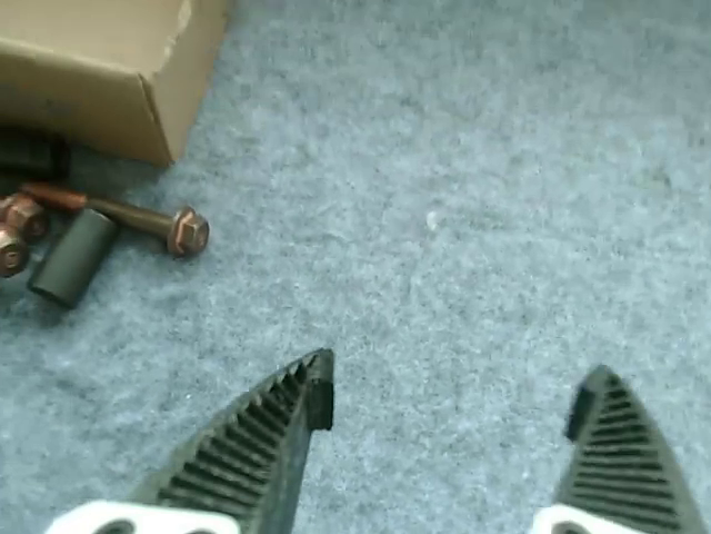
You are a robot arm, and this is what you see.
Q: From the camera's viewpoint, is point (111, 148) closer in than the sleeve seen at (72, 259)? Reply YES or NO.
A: NO
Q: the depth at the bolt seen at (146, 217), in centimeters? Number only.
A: 19.6
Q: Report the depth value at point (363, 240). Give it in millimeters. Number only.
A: 218
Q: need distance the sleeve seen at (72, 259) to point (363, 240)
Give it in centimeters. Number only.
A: 11.2
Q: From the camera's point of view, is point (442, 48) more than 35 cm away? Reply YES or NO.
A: NO
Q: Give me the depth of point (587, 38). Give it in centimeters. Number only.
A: 28.2
